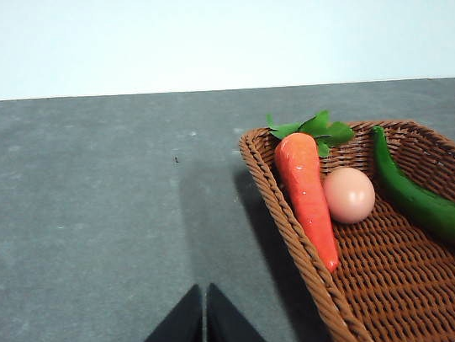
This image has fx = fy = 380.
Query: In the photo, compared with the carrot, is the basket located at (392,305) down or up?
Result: down
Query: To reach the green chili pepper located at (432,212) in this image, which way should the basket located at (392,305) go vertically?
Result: up
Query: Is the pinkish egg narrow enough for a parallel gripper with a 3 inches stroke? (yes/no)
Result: yes
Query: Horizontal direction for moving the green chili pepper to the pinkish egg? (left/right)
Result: left
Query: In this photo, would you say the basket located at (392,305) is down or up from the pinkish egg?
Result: down
